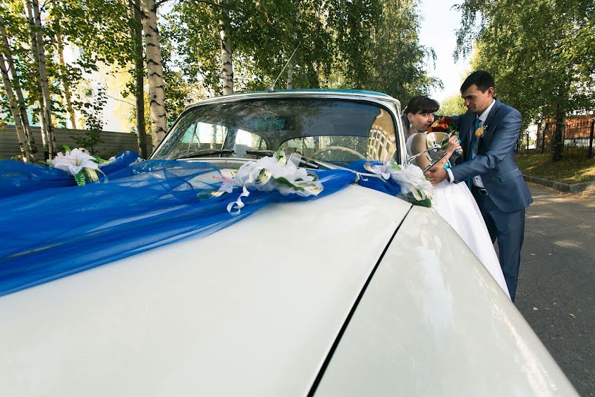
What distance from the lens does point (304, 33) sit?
943cm

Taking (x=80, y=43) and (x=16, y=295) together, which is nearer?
(x=16, y=295)

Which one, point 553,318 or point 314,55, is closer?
point 553,318

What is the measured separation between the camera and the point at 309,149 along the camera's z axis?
245cm

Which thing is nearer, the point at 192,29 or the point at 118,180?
the point at 118,180

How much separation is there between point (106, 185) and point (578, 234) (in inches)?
262

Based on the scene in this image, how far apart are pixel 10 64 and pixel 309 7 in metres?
7.95

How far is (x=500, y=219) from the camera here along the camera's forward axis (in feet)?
9.30

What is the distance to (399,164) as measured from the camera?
2242 millimetres

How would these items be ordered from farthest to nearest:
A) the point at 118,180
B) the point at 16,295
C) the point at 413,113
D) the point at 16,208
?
the point at 413,113
the point at 118,180
the point at 16,208
the point at 16,295

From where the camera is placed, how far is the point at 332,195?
148 centimetres

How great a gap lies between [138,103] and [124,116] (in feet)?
70.0

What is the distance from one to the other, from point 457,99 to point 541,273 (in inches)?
2985

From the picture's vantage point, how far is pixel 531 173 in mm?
13884

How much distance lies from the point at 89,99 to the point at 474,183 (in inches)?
1750

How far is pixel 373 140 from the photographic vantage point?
7.89ft

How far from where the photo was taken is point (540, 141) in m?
21.9

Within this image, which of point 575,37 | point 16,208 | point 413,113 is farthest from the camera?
point 575,37

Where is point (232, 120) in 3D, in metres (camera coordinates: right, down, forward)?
(-0.51, -0.62, 2.75)

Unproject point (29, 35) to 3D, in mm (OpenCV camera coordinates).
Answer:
(-6145, -3735, 8053)

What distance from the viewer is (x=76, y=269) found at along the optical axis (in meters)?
0.78

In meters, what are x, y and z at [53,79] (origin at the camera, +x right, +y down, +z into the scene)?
(-8.21, -4.02, 11.83)

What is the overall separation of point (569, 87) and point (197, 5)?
12012 millimetres
